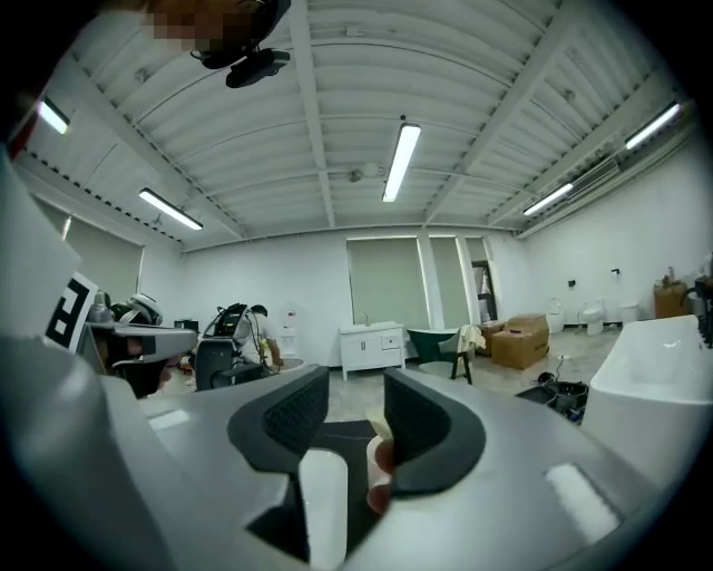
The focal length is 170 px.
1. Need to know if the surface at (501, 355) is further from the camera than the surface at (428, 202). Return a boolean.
False
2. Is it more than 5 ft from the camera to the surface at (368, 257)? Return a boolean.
True
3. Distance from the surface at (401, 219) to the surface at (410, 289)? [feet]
4.5 ft
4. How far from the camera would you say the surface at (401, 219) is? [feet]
9.9 ft
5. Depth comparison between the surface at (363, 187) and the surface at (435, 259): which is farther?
The surface at (435, 259)
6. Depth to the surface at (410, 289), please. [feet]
10.3 ft
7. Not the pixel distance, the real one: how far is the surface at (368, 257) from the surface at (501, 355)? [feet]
9.0 ft
